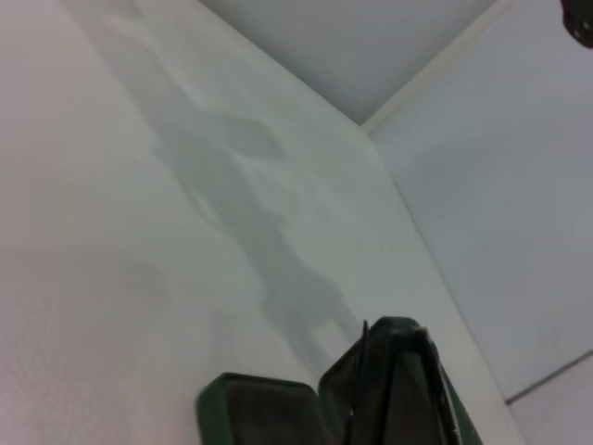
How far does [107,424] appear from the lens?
188 mm

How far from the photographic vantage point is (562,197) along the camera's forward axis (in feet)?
1.61

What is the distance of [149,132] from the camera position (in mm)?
314

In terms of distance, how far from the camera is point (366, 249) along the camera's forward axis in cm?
44.6

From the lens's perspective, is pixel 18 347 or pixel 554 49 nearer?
pixel 18 347

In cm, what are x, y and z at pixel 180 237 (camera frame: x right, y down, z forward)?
(-6.0, 0.7, 27.3)

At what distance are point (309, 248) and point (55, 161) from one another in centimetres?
17.4

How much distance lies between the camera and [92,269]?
0.724ft

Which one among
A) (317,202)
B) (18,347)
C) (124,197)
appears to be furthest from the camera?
(317,202)

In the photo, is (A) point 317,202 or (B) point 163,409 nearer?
(B) point 163,409

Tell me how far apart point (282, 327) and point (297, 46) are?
1.169 ft

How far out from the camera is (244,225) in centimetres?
32.5

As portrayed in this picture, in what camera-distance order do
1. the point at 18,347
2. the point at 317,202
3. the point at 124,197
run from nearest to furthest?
the point at 18,347
the point at 124,197
the point at 317,202

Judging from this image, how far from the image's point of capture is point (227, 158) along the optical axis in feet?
1.19

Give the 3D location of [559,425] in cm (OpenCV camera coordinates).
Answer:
(19.0, 14.9, 42.0)

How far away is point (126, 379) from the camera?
0.664 feet

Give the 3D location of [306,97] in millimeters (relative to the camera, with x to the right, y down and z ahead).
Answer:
(3, -130, 578)

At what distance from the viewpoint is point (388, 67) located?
623mm

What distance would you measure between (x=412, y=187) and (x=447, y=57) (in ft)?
0.52

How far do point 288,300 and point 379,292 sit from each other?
0.12 metres

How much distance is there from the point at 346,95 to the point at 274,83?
0.13 m

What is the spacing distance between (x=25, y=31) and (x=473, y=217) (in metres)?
0.41
